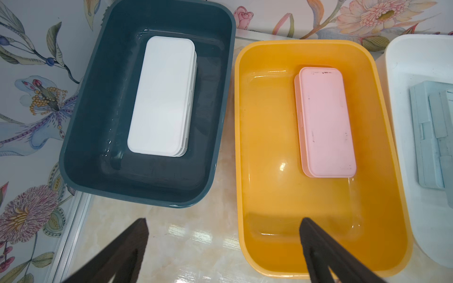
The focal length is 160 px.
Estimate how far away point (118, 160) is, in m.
0.315
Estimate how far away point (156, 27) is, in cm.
35.6
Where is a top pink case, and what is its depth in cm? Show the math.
Pixel: (328, 157)
Edges: (319, 67), (330, 177)
Span in the image = √((330 - 319)² + (177 - 67)²) = 111 px
True span ≈ 19.9 cm
Distance = focal length · true span / span in the image = 160 · 19.9 / 111 = 28.7 cm
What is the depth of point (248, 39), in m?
0.377
